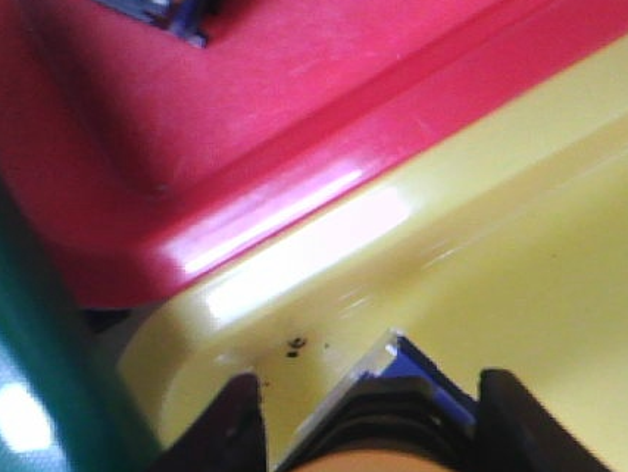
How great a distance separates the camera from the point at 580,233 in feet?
0.588

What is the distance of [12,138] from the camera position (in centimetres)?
18.5

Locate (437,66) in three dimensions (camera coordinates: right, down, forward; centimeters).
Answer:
(2.7, -3.8, 15.9)

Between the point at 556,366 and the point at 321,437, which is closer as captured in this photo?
the point at 321,437

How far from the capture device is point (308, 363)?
0.638 ft

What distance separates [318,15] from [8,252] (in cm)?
9.6

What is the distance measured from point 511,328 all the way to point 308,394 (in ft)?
0.186

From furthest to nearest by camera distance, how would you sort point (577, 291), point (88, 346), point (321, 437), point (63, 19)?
point (63, 19), point (577, 291), point (88, 346), point (321, 437)

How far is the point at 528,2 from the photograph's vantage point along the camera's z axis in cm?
16.2

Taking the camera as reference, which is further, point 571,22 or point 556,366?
point 556,366

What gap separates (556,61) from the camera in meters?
0.151

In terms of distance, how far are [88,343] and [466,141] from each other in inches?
3.46

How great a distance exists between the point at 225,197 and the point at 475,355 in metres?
0.076

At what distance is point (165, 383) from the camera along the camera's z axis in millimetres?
170

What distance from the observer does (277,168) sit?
0.544ft

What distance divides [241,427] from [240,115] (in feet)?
0.373

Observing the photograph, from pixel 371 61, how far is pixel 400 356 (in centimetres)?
7.9

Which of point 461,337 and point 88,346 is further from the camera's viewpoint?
point 461,337

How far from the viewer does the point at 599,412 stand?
0.182m

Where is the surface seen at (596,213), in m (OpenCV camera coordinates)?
(0.071, -0.006, 0.178)

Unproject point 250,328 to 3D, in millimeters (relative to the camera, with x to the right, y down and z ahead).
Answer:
(-14, 21, 169)

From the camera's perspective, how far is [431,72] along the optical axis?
15.8 cm

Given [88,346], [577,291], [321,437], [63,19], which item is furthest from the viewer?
[63,19]
